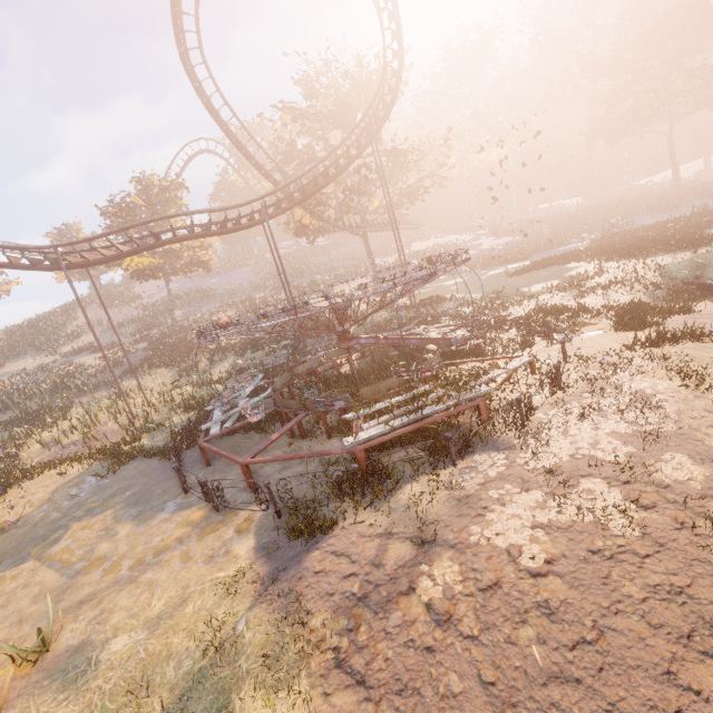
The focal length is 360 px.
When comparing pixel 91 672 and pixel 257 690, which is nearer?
pixel 257 690

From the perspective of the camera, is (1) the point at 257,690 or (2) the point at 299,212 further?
(2) the point at 299,212

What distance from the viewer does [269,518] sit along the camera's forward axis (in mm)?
7898

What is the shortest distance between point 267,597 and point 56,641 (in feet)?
12.9

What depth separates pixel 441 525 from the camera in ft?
19.6

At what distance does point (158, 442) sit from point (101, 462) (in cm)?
217

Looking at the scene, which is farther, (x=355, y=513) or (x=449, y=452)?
(x=449, y=452)

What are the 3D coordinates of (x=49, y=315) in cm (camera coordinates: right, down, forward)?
(-4617, -612, 5362)

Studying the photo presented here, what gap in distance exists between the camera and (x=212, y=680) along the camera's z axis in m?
4.60

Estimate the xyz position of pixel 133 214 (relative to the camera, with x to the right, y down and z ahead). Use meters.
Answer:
(-21.66, -13.77, 34.56)

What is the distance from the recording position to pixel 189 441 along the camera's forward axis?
1335 cm

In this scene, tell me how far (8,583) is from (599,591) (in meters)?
12.0

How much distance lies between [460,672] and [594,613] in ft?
5.49

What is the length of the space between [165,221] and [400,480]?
131ft

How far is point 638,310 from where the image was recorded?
42.5 ft

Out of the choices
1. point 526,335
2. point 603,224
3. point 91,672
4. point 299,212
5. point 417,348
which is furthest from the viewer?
point 603,224

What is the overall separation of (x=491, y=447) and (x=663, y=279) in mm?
14141

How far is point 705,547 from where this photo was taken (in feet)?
14.4

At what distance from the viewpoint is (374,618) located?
4.78m

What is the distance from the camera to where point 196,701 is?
14.5ft

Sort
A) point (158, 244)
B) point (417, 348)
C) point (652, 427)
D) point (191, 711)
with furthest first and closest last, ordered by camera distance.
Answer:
point (158, 244)
point (417, 348)
point (652, 427)
point (191, 711)

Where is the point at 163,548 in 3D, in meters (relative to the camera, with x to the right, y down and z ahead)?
(-4.32, 4.29, 7.96)

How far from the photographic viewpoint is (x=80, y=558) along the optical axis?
27.6 feet
